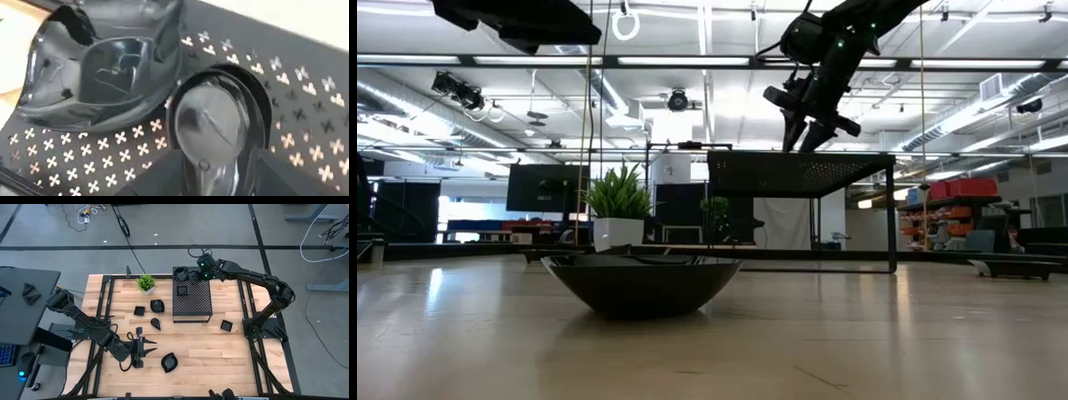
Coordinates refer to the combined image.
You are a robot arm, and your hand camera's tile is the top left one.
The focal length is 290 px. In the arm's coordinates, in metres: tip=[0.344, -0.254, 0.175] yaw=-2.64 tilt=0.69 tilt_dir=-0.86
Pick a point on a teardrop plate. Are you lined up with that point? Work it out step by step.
Teardrop plate: at (215, 142)
Spot straight below the gripper: (223, 166)
Error right in the picture ≈ -0.002 m
Error up in the picture ≈ 0.010 m
Picture right, in the arm's axes = (cos(yaw), sin(yaw)) = (cos(-2.64), sin(-2.64)) = (-0.877, -0.481)
Picture up, in the arm's axes = (-sin(yaw), cos(yaw)) = (0.481, -0.877)
Move = error right × picture right + error up × picture up = -0.002 × (-0.877, -0.481) + 0.010 × (0.481, -0.877) = (0.007, -0.008) m
Target = tip + move = (0.344, -0.254) + (0.007, -0.008) = (0.351, -0.262) m
Distance to move = √(0.007² + (-0.008)²) = 0.011 m
Lined up (within 0.02 m)? 0.011 < 0.02, so yes
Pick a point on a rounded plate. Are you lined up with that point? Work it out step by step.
Rounded plate: at (108, 52)
Spot straight below the gripper: (223, 166)
Error right in the picture ≈ -0.061 m
Error up in the picture ≈ 0.064 m
Picture right, in the arm's axes = (cos(yaw), sin(yaw)) = (cos(-2.64), sin(-2.64)) = (-0.877, -0.481)
Picture up, in the arm's axes = (-sin(yaw), cos(yaw)) = (0.481, -0.877)
Move = error right × picture right + error up × picture up = -0.061 × (-0.877, -0.481) + 0.064 × (0.481, -0.877) = (0.084, -0.027) m
Target = tip + move = (0.344, -0.254) + (0.084, -0.027) = (0.428, -0.281) m
Distance to move = √(0.084² + (-0.027)²) = 0.088 m
Lined up (within 0.02 m)? 0.088 ≥ 0.02, so no
